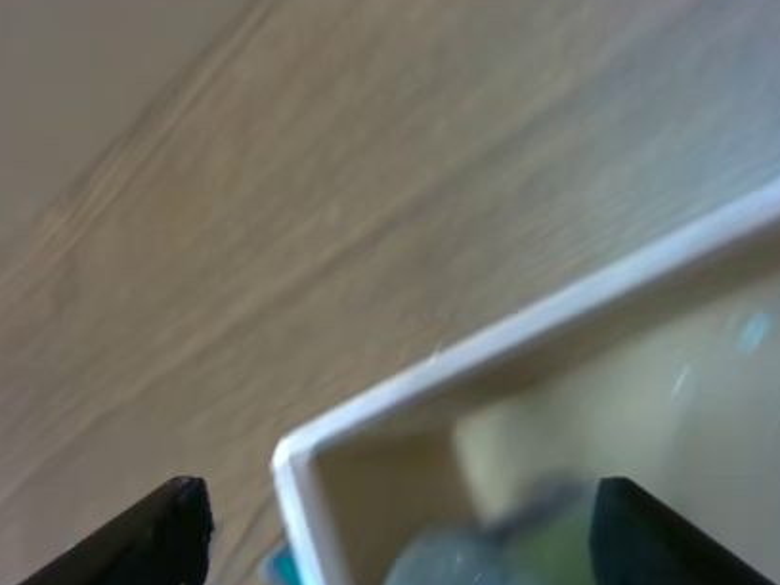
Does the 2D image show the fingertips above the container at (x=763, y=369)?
no

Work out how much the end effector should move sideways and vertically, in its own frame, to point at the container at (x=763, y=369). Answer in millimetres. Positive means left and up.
-120, -35

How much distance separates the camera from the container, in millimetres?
198

